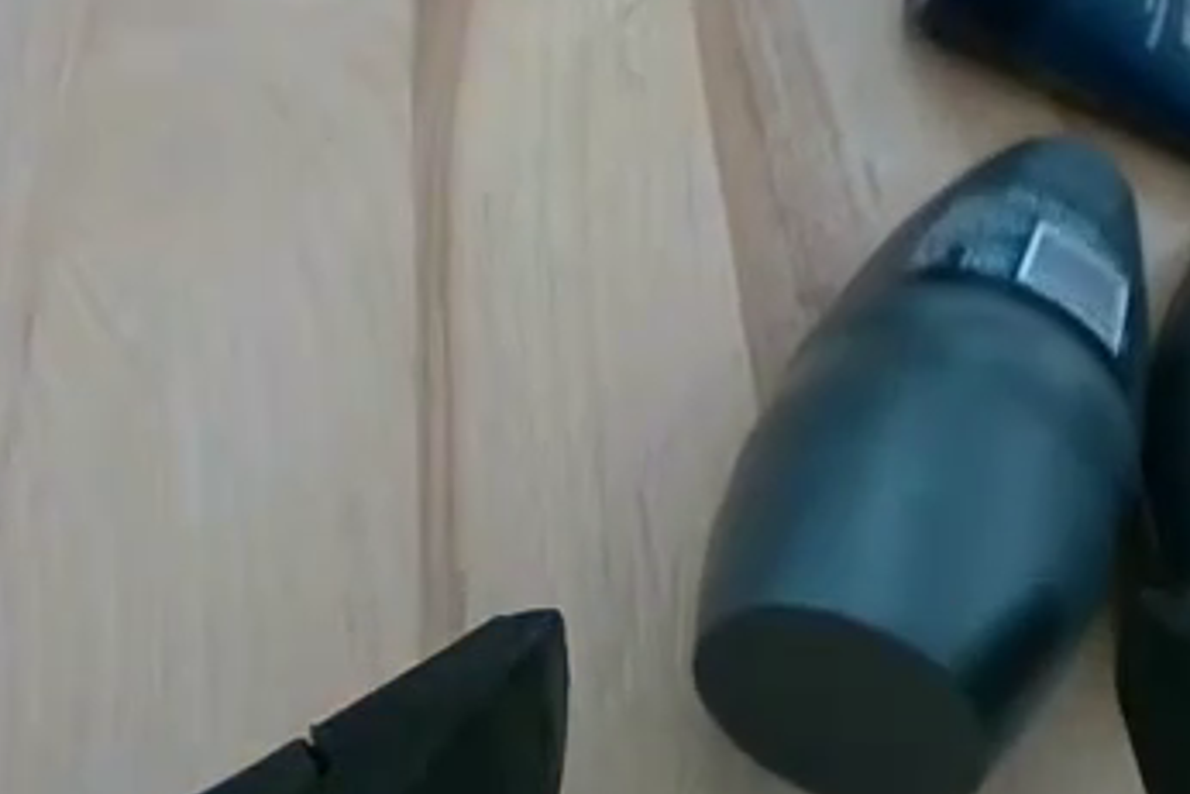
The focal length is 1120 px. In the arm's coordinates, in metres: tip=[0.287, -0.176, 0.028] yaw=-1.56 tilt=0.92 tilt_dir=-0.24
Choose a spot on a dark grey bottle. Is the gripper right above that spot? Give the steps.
Dark grey bottle: pixel (930, 482)
Where the gripper would land: (841, 631)
Offset right in the picture ≈ 0.008 m
Offset up in the picture ≈ 0.015 m
Picture right, in the arm's axes = (cos(yaw), sin(yaw)) = (cos(-1.56), sin(-1.56)) = (0.011, -1.000)
Picture up, in the arm's axes = (-sin(yaw), cos(yaw)) = (1.000, 0.011)
Move = offset right × picture right + offset up × picture up = 0.008 × (0.011, -1.000) + 0.015 × (1.000, 0.011) = (0.015, -0.008) m
Goal = tip + move = (0.287, -0.176) + (0.015, -0.008) = (0.302, -0.184) m
Distance to move = √(0.015² + (-0.008)²) = 0.017 m
Lined up (within 0.02 m)? 0.017 < 0.02, so yes
